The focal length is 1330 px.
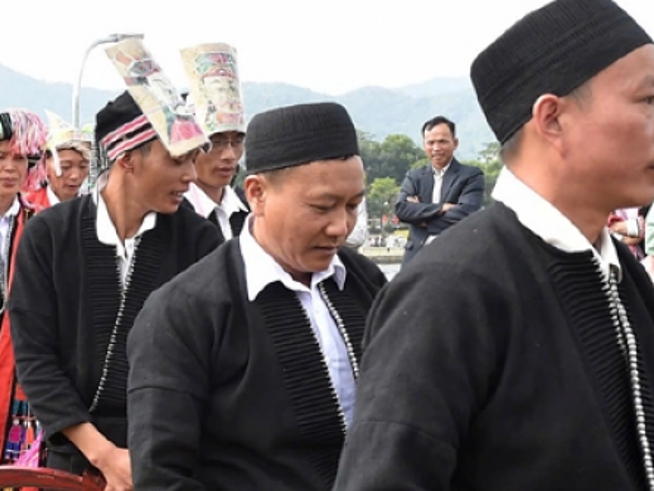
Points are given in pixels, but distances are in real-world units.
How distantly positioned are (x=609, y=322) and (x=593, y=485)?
26 cm

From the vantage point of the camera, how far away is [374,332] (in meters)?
2.05

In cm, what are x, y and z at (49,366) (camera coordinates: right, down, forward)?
(-77, 34, 369)

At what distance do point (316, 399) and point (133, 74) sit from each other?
1.34 meters

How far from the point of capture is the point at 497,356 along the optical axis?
6.43 feet

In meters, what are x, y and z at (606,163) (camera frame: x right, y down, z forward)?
(0.42, -0.12, 2.04)

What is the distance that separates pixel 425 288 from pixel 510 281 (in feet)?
0.42

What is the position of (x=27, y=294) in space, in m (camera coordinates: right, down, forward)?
(-0.84, 0.14, 3.75)

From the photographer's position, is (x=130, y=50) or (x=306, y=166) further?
(x=130, y=50)

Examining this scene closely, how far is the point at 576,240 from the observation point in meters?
2.05

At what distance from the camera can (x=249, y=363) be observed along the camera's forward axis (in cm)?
292

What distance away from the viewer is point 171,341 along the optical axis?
2.91 m

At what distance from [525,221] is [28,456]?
370cm

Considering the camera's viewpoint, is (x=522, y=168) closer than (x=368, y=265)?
Yes

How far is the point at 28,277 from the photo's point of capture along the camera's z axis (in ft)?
12.3

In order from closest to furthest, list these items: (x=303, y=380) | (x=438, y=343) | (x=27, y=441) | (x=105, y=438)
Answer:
(x=438, y=343) < (x=303, y=380) < (x=105, y=438) < (x=27, y=441)

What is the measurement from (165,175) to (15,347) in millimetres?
643

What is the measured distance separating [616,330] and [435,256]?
0.31m

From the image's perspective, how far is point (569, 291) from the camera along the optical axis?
6.68ft

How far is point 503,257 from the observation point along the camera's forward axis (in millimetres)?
2002

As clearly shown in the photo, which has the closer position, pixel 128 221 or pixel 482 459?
pixel 482 459

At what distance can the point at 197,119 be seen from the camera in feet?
12.9

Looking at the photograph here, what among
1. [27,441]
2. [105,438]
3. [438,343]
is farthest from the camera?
[27,441]
